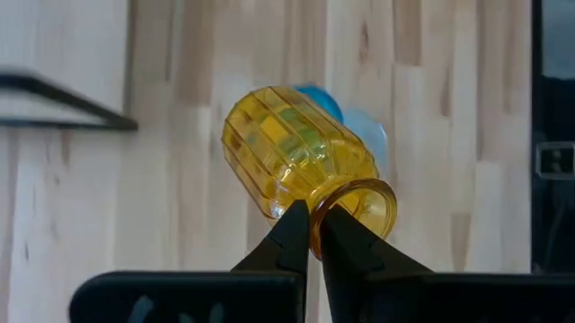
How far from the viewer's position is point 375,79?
35.9cm

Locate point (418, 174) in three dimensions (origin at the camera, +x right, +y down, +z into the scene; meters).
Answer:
(0.165, 0.013, 0.372)

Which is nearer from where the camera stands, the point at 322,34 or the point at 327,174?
the point at 327,174

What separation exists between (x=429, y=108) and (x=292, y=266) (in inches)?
14.78

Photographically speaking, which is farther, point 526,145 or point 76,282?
point 526,145

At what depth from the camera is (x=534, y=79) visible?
412 millimetres

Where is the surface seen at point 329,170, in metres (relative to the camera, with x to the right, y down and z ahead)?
(0.015, 0.002, 0.109)

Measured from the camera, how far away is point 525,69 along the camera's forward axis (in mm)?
409

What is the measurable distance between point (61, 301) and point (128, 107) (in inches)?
7.97

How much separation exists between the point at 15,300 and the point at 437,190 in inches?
18.66

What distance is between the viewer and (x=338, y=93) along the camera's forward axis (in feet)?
1.14

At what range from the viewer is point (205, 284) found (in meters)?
0.03

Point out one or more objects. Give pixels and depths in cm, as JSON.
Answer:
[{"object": "yellow vase", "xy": [296, 161], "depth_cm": 11.3}, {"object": "table", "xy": [431, 107], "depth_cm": 37.6}]

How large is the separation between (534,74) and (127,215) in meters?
0.56

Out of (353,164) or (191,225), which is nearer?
(353,164)

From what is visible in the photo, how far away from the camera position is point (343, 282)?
7.0cm

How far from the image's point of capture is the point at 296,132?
12.3cm

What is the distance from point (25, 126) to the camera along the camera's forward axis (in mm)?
276
